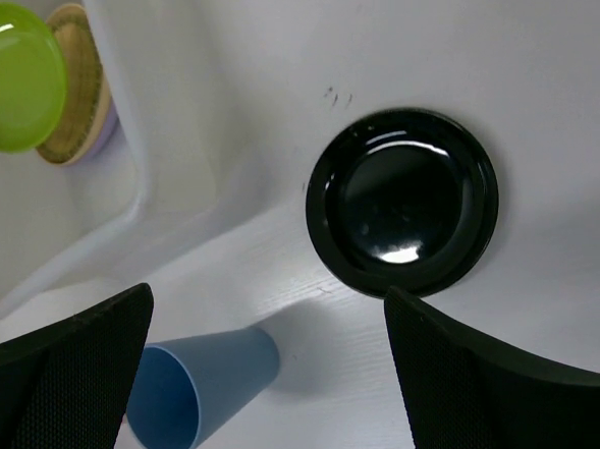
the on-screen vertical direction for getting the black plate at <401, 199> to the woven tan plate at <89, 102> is up
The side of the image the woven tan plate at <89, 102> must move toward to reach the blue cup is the right.
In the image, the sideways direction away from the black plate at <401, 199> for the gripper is left.
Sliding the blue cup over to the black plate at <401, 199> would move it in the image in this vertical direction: up.
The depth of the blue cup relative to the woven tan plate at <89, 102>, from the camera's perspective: closer.
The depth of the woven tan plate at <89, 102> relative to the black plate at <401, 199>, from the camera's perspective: farther.
